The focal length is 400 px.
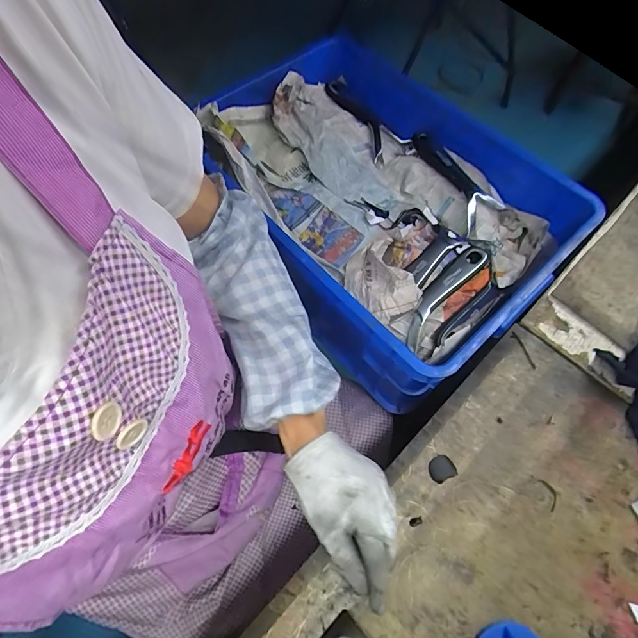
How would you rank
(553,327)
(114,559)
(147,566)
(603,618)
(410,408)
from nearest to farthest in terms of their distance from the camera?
(114,559)
(603,618)
(147,566)
(553,327)
(410,408)

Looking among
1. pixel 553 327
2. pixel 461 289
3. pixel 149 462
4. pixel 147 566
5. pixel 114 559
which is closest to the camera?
pixel 149 462

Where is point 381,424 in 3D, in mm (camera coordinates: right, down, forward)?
(92, 155, 586)

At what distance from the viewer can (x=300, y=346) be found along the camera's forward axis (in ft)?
1.175

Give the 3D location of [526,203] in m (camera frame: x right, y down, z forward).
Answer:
(0.306, -0.171, 0.588)

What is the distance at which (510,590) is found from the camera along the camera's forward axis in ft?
1.154

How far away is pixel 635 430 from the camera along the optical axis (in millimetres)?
412

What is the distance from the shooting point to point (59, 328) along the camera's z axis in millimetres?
204

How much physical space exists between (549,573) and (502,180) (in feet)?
1.604

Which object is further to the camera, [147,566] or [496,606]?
[147,566]

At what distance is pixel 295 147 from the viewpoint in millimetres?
603

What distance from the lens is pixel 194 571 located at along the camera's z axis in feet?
1.473

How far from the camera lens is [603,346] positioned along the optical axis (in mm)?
459

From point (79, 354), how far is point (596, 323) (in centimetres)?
52.7

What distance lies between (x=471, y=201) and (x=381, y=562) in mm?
496

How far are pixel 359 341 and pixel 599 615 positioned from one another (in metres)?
0.340

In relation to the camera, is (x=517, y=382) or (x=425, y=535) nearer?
(x=425, y=535)

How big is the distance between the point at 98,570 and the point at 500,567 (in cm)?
33.1

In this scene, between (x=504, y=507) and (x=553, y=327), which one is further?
(x=553, y=327)

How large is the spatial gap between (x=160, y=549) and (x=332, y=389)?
0.248 meters

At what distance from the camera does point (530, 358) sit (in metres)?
0.448

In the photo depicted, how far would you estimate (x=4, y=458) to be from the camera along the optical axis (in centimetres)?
17.2

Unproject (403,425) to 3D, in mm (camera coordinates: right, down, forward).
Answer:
(123, 154, 578)
